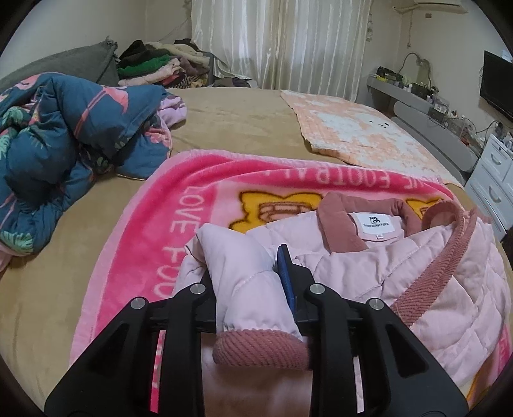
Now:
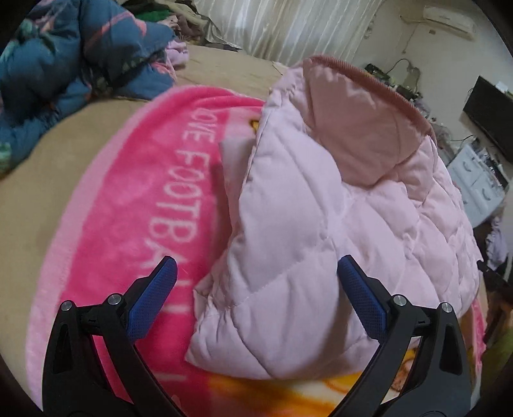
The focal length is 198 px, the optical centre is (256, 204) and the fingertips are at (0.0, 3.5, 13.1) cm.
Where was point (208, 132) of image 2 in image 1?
[193, 220]
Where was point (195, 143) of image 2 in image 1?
[180, 236]
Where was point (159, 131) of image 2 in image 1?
[149, 223]
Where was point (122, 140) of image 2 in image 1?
[119, 239]
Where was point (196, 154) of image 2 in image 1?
[181, 250]
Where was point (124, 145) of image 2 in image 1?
[120, 243]
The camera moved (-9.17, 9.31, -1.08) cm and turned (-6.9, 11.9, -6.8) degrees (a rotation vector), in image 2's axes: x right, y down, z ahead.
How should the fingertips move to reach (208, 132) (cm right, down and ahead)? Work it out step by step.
Same point in image 1: (193, 220)
Lens distortion: small
Corrected for the turn = (193, 220) rotated by (6.9, -11.9, 6.8) degrees = (144, 186)
Shift in x = 144 - 208 = -64 px
Pixels from centre = 144 - 256 = -112 px
Depth = (focal length * move right - pixels from centre * move ahead) / shift = (198 * (-9.17) - (-112) * (-1.08)) / (-64) = (-1815.66 - 120.96) / (-64) = -1936.62 / (-64) = 30.3 cm
Right of the camera ~ -7.9 cm
Down from the camera ~ -11.8 cm
Offset = (right, down, depth) - fingertips = (-7.9, -11.8, 30.3) - (0.0, 3.5, 13.1) = (-7.9, -15.3, 17.2) cm
Would the fingertips close on that exact spot? no
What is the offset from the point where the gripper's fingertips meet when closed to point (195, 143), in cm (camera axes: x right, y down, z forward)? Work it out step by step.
Same point in image 1: (180, 236)
Lens distortion: small
Corrected for the turn = (180, 236) rotated by (6.9, -11.9, 6.8) degrees = (127, 201)
Shift in x = 127 - 195 = -68 px
Pixels from centre = 127 - 256 = -129 px
Depth = (focal length * move right - pixels from centre * move ahead) / shift = (198 * (-9.17) - (-129) * (-1.08)) / (-68) = (-1815.66 - 139.32) / (-68) = -1954.98 / (-68) = 28.7 cm
Right of the camera ~ -9.5 cm
Down from the camera ~ -9.5 cm
Offset = (right, down, depth) - fingertips = (-9.5, -9.5, 28.7) - (0.0, 3.5, 13.1) = (-9.5, -13.0, 15.6) cm
Would the fingertips close on that exact spot? no
